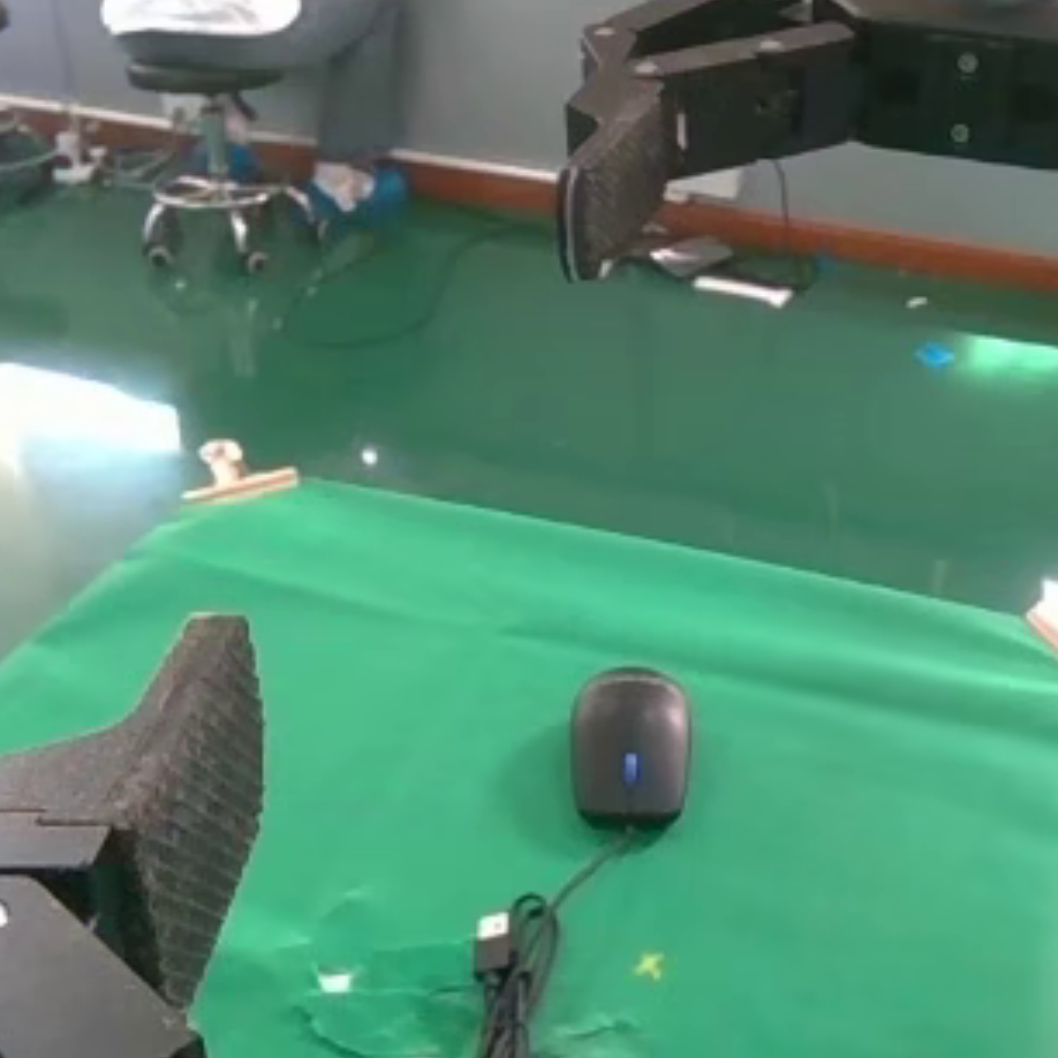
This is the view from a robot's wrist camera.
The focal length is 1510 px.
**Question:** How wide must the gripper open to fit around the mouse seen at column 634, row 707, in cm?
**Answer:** 5.8 cm wide.

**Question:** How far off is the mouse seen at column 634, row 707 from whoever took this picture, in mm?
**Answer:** The mouse seen at column 634, row 707 sits about 746 mm away.

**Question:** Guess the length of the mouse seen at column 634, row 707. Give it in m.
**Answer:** 0.081 m.

